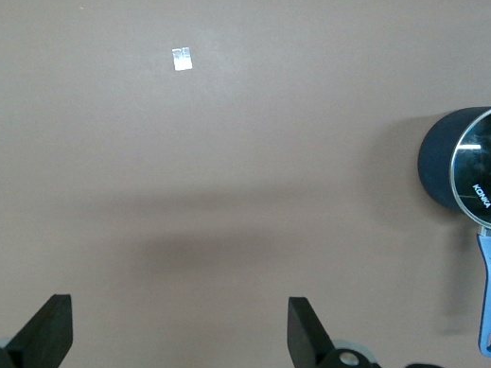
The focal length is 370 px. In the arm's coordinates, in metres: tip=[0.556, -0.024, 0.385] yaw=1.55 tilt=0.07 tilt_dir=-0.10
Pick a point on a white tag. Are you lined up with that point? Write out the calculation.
White tag: at (181, 60)
Spot straight below the gripper: (199, 165)
Offset right in the picture ≈ -0.023 m
Offset up in the picture ≈ 0.155 m
Picture right, in the arm's axes = (cos(yaw), sin(yaw)) = (cos(1.55), sin(1.55)) = (0.021, 1.000)
Picture up, in the arm's axes = (-sin(yaw), cos(yaw)) = (-1.000, 0.021)
Move = offset right × picture right + offset up × picture up = -0.023 × (0.021, 1.000) + 0.155 × (-1.000, 0.021) = (-0.155, -0.020) m
Target = tip + move = (0.556, -0.024) + (-0.155, -0.020) = (0.401, -0.044) m
Length of the move = √((-0.155)² + (-0.020)²) = 0.156 m
Lined up (within 0.02 m)? 0.156 ≥ 0.02, so no
